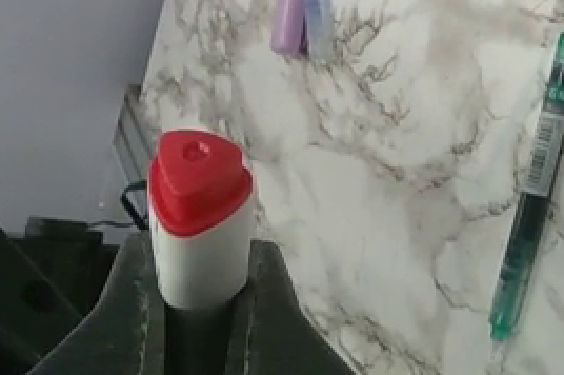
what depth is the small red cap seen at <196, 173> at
98 mm

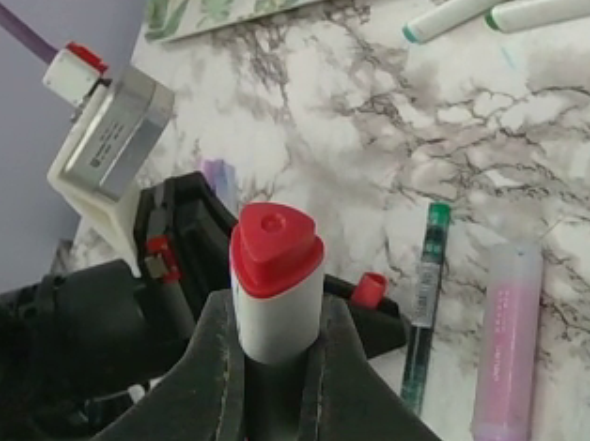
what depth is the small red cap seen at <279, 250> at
97 mm

